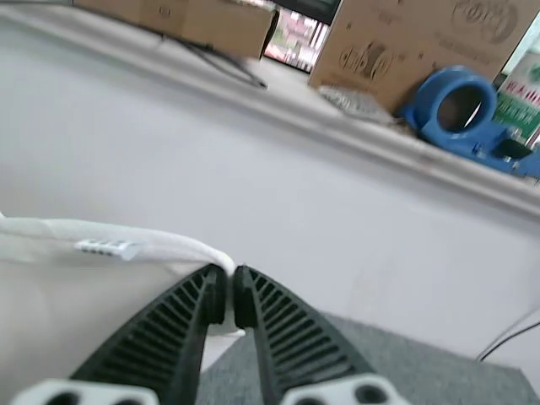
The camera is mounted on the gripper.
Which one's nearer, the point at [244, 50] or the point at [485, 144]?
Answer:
point at [244, 50]
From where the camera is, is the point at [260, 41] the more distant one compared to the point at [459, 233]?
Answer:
No
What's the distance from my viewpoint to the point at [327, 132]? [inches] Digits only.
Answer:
15.5
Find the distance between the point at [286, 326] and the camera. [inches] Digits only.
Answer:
3.8
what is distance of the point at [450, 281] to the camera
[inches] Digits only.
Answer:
19.8
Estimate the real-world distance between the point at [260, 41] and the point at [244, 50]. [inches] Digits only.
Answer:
0.6
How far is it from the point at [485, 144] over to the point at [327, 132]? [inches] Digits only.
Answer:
6.8
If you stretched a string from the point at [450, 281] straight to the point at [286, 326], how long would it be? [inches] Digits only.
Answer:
18.8
